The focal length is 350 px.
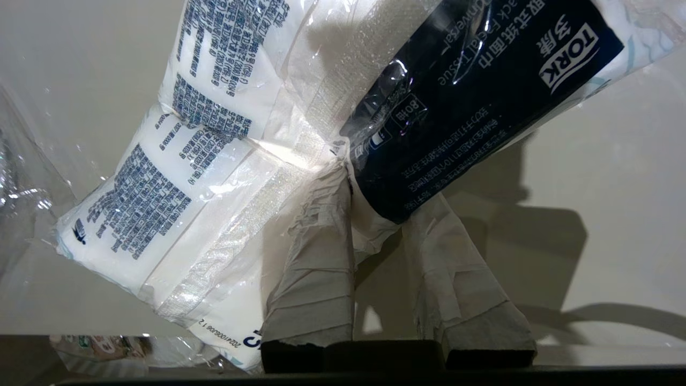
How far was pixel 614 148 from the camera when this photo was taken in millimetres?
233

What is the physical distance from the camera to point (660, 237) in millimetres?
278

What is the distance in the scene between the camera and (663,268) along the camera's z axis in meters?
0.286

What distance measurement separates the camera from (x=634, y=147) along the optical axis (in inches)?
9.45
